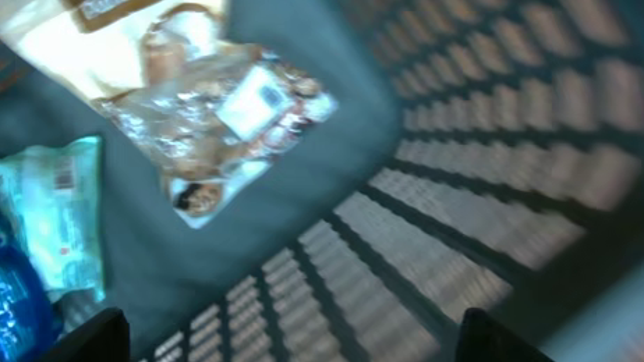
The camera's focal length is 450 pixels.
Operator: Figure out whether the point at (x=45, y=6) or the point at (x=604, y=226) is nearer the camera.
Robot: The point at (x=604, y=226)
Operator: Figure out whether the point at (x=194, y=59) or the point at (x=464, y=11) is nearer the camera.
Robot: The point at (x=464, y=11)
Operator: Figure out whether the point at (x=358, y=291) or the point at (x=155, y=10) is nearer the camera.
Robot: The point at (x=358, y=291)
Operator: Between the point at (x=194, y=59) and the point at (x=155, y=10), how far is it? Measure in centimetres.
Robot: 4.4 cm
